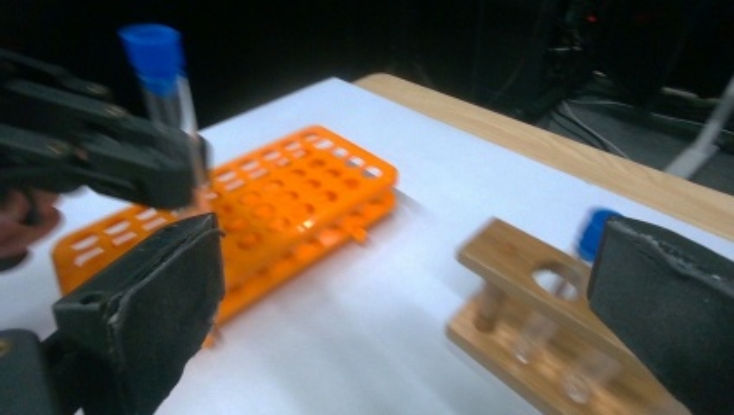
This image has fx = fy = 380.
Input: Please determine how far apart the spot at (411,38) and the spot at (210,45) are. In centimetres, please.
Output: Just about 76.1 cm.
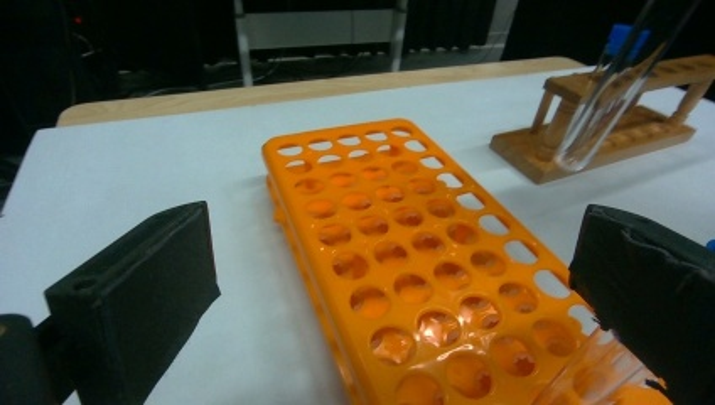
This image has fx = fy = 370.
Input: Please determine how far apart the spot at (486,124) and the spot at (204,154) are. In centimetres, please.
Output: Just about 29.8 cm.
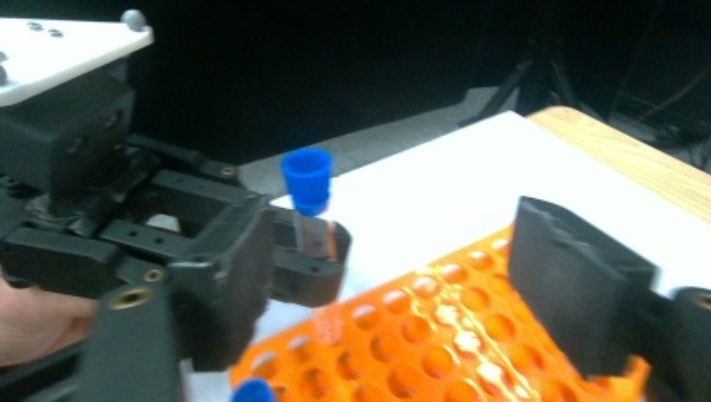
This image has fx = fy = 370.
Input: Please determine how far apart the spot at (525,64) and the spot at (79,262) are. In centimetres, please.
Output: Just about 150.0 cm.
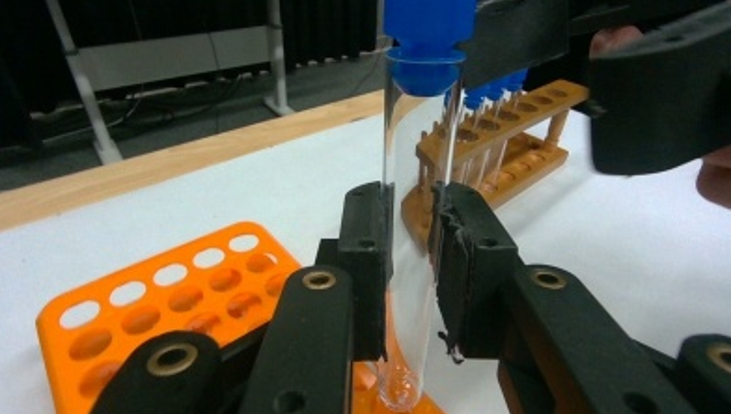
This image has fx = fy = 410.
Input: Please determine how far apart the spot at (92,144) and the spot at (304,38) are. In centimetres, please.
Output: Just about 128.7 cm.
